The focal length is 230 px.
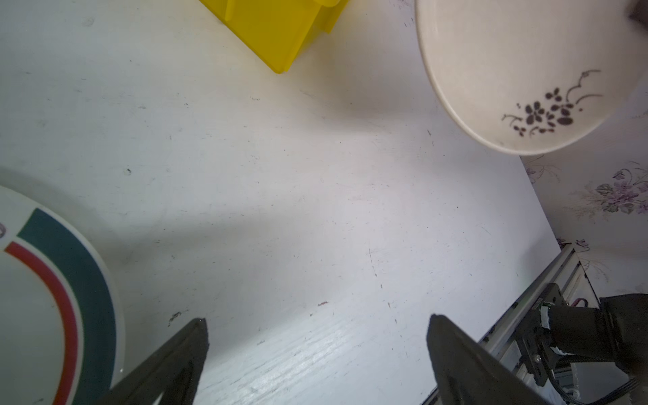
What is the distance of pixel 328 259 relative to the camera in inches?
8.27

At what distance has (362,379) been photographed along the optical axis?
0.640 feet

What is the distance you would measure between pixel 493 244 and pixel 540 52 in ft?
1.05

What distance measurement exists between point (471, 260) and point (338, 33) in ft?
1.16

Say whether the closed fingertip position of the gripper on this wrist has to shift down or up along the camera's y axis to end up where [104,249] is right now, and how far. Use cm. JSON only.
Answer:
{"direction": "up", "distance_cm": 2.3}

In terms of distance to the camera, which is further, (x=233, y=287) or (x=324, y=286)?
(x=324, y=286)

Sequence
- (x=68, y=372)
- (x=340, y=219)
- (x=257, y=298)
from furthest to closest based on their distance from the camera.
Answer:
1. (x=340, y=219)
2. (x=257, y=298)
3. (x=68, y=372)

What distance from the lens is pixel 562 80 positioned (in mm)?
129

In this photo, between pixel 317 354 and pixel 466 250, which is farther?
pixel 466 250

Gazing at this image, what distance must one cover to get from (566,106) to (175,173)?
250 millimetres

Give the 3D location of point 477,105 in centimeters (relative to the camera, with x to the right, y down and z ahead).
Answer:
(9.2, -5.1, 13.2)

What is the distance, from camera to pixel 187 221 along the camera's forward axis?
0.530 ft

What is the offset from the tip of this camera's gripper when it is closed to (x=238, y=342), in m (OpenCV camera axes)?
(-0.055, 0.041, 0.062)

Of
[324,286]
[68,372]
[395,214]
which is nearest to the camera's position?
[68,372]

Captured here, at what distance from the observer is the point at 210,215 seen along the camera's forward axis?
170 millimetres

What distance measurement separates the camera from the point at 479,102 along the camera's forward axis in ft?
0.44

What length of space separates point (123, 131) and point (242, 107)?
0.295ft

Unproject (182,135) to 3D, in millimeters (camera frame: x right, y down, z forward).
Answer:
(-106, -46, 176)

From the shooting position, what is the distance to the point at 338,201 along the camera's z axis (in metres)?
0.23

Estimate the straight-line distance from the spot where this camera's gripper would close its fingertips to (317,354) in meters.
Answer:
0.11

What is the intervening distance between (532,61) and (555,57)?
0.01 metres

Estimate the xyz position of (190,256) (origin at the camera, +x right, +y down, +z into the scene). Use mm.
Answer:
(-89, 37, 156)

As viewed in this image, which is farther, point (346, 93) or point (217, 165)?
point (346, 93)

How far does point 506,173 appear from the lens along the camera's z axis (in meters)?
0.48

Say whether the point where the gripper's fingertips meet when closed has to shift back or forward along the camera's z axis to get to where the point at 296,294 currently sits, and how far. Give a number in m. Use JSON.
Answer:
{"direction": "forward", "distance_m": 0.091}

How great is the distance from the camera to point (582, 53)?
0.414ft

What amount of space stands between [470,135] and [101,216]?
22.1cm
